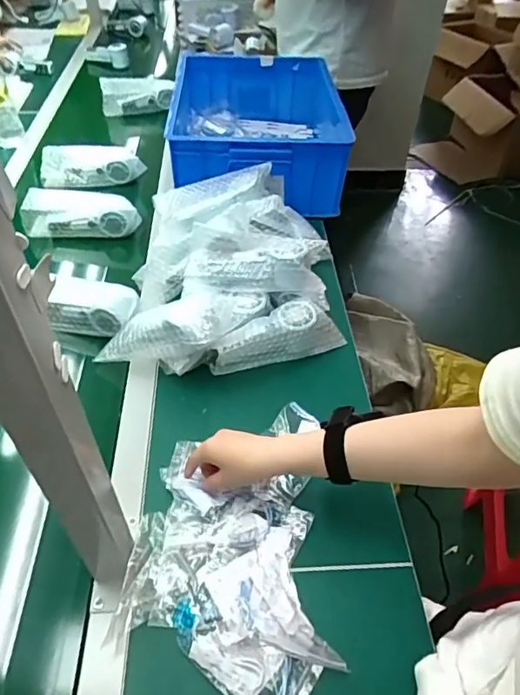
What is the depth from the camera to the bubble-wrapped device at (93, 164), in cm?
108.1
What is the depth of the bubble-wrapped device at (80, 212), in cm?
94.2
